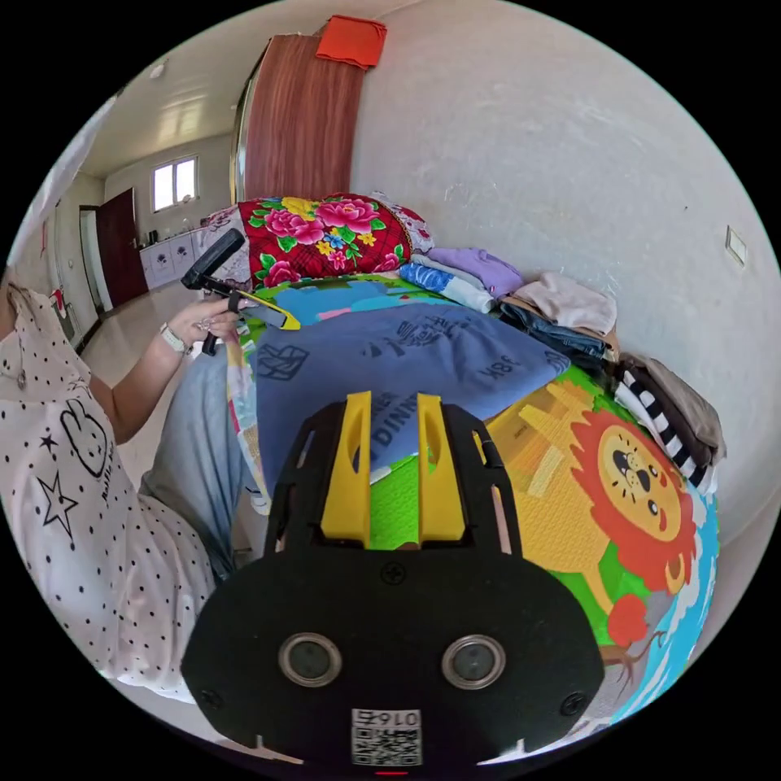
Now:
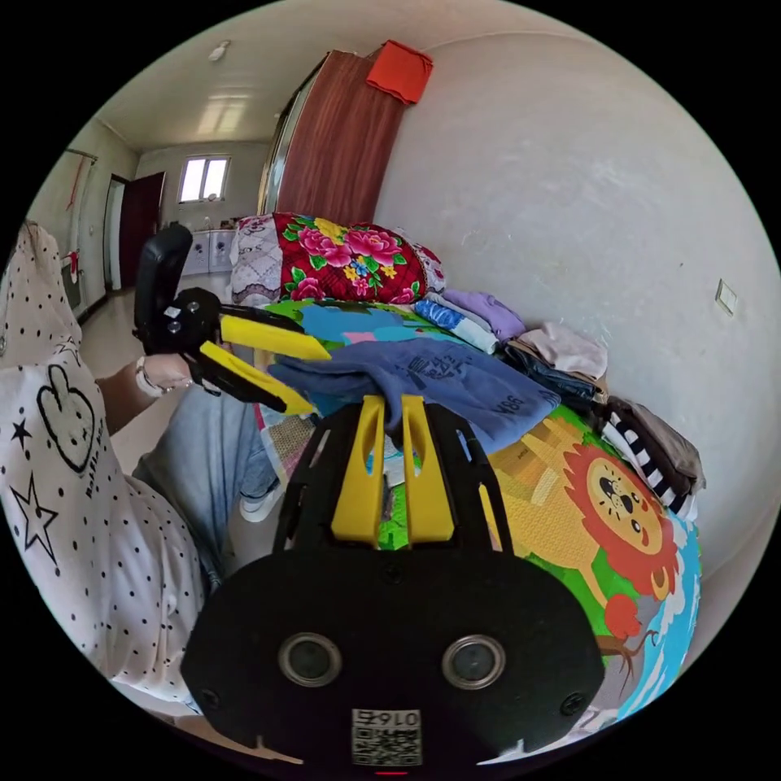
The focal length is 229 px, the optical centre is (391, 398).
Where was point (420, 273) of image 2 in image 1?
[402, 236]
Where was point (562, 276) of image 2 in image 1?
[558, 221]
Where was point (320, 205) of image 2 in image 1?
[290, 183]
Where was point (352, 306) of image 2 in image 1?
[331, 282]
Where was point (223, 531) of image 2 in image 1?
[229, 536]
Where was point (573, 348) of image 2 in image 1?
[577, 300]
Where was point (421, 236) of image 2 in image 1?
[401, 196]
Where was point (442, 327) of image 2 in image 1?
[431, 290]
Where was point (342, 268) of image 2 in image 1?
[314, 245]
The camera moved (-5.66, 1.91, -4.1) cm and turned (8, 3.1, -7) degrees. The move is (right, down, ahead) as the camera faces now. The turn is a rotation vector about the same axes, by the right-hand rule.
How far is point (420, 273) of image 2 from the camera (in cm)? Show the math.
Match in image 1: (402, 236)
Lens distortion: too large to triangulate
Depth by eye ≈ 96.0 cm
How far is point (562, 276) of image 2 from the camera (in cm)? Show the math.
Match in image 1: (558, 221)
Lens distortion: too large to triangulate
Depth by eye ≈ 69.6 cm
